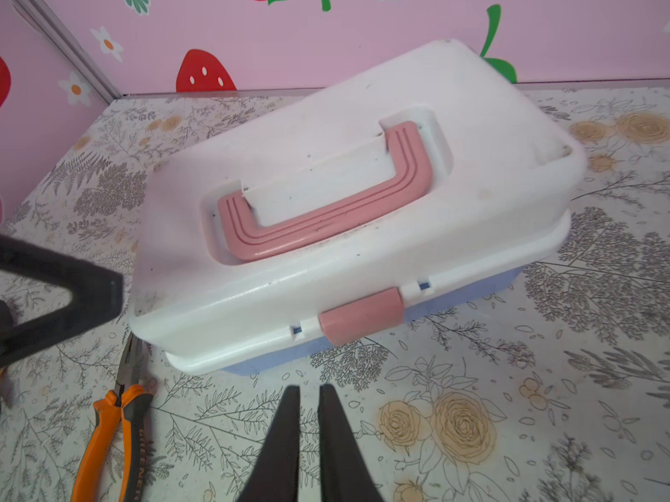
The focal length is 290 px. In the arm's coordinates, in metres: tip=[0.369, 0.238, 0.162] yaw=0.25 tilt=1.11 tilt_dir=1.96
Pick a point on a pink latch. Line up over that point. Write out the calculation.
Pink latch: pixel (375, 313)
Going straight down, the gripper lands at: (362, 432)
Error right in the picture ≈ 0.024 m
Error up in the picture ≈ 0.050 m
Picture right, in the arm's axes = (cos(yaw), sin(yaw)) = (cos(0.25), sin(0.25)) = (0.969, 0.247)
Picture up, in the arm's axes = (-sin(yaw), cos(yaw)) = (-0.247, 0.969)
Move = error right × picture right + error up × picture up = 0.024 × (0.969, 0.247) + 0.050 × (-0.247, 0.969) = (0.011, 0.054) m
New position = tip + move = (0.369, 0.238) + (0.011, 0.054) = (0.380, 0.292) m
Distance to move = √(0.011² + 0.054²) = 0.055 m
Lined up before the move (within 0.02 m)? 0.055 ≥ 0.02, so no
